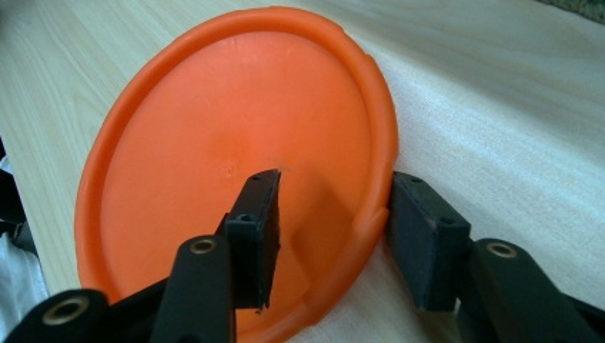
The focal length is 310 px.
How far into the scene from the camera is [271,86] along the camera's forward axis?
130mm

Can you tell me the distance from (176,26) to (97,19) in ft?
0.313

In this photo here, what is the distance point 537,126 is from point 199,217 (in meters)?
0.128

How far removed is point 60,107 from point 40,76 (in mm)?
55

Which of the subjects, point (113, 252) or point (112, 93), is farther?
point (112, 93)

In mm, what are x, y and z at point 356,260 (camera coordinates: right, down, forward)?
(14, 23, 81)

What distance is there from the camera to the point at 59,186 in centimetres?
19.4

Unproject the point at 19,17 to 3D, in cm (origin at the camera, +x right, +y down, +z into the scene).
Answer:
(-27.7, -15.0, 30.4)

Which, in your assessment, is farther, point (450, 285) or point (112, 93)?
point (112, 93)

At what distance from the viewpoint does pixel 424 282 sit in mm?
70

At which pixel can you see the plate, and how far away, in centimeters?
(236, 143), 13.6 centimeters

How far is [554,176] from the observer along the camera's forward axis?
0.098 m

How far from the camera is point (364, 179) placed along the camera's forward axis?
0.094 m

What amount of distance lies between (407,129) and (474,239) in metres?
0.046

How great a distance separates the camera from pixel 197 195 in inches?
5.23

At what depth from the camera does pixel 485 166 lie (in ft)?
0.349

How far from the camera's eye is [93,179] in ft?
0.491

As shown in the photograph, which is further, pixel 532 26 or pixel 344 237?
pixel 532 26
